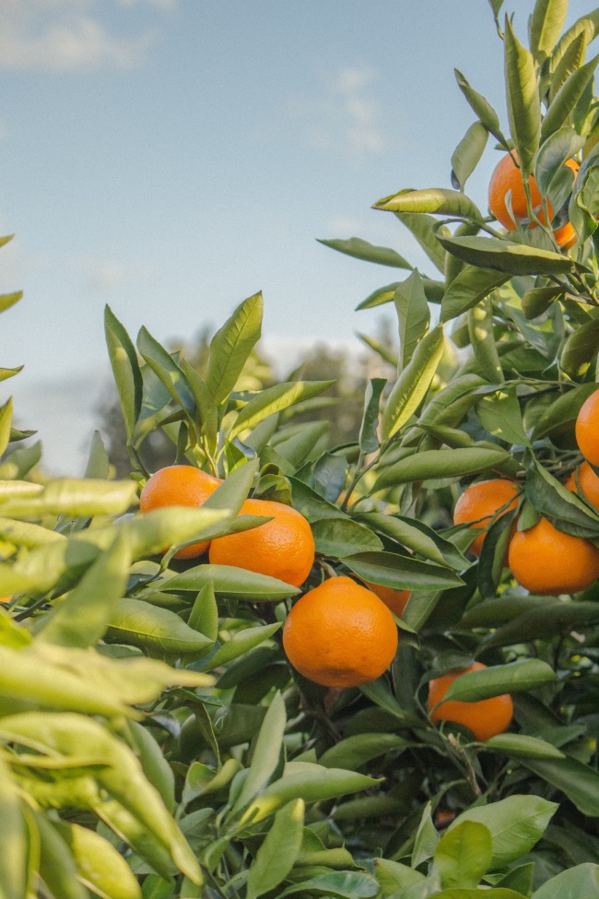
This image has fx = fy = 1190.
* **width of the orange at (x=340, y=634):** 69 mm
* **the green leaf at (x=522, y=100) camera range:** 703 mm
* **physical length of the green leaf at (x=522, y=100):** 96 mm
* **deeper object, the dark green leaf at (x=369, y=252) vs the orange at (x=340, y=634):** the dark green leaf
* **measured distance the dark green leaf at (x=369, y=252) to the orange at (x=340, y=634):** 323 mm
